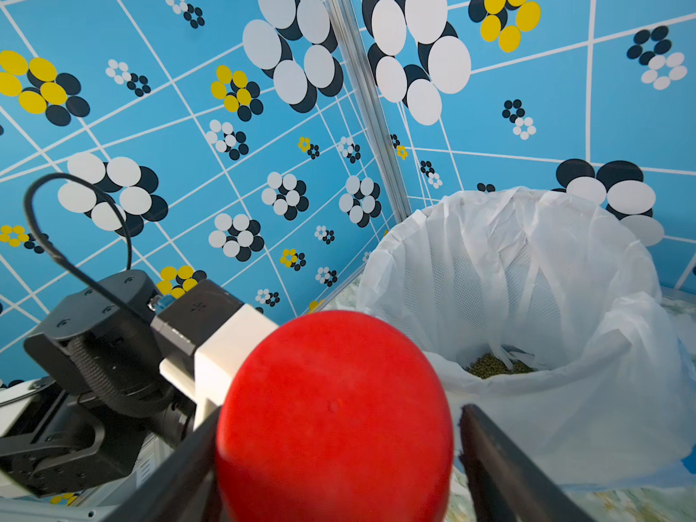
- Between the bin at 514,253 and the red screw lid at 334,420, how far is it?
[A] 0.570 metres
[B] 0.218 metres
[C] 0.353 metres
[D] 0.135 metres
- [C]
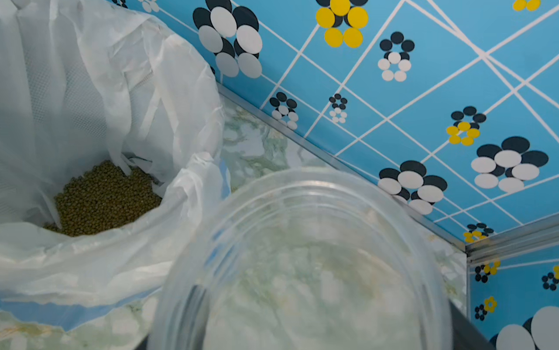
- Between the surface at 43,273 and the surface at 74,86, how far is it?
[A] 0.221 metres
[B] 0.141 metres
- [A]
